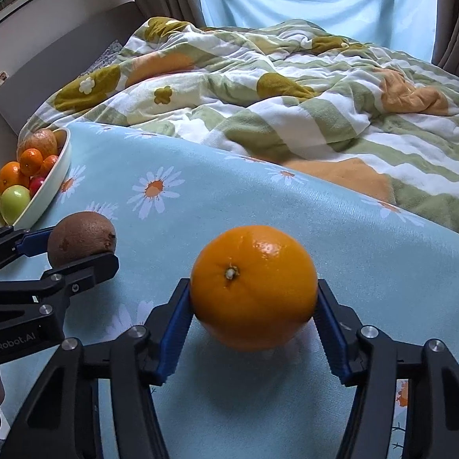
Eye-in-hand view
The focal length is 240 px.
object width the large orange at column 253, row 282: 0.053 m
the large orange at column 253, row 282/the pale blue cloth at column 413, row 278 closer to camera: The large orange
